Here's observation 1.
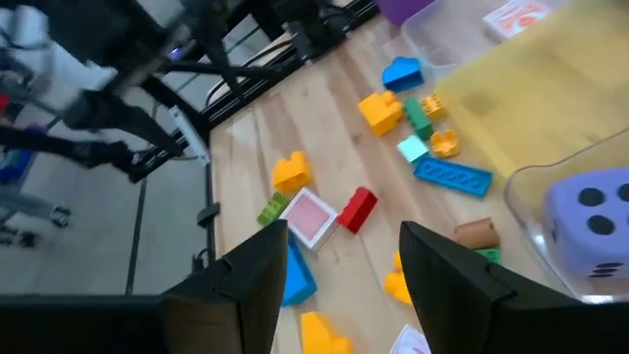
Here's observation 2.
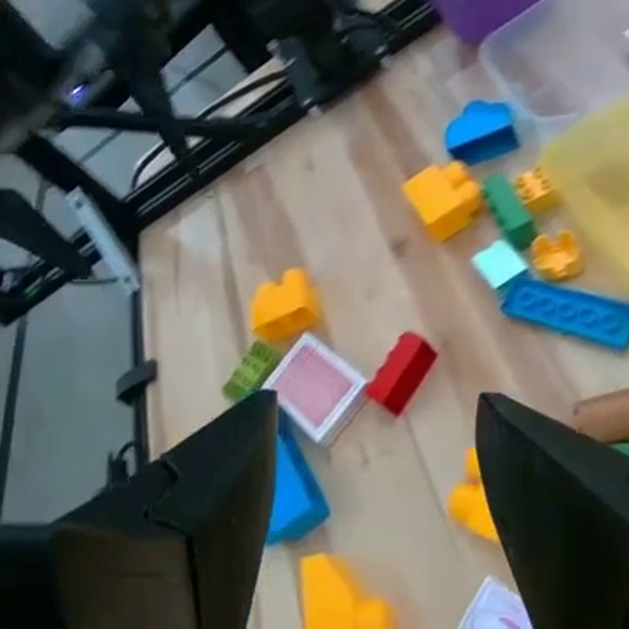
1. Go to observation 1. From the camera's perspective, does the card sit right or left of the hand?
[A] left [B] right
[B]
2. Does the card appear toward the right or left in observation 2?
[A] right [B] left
[A]
